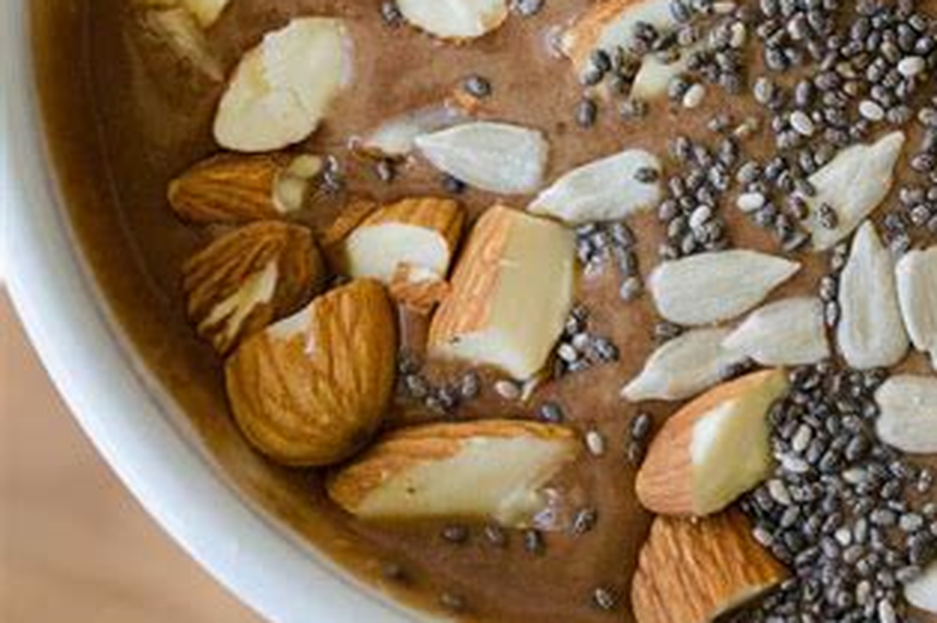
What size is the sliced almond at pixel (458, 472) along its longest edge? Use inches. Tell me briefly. From one end to the other, the sliced almond at pixel (458, 472) is roughly 0.8 in.
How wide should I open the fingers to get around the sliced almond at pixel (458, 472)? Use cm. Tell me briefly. The breadth of the sliced almond at pixel (458, 472) is about 0.8 cm.
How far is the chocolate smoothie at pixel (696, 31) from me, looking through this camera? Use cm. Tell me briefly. The chocolate smoothie at pixel (696, 31) sits 28.5 cm from the camera.
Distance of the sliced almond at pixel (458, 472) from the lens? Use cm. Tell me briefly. Along the camera's viewing axis, the sliced almond at pixel (458, 472) is 28.5 cm out.
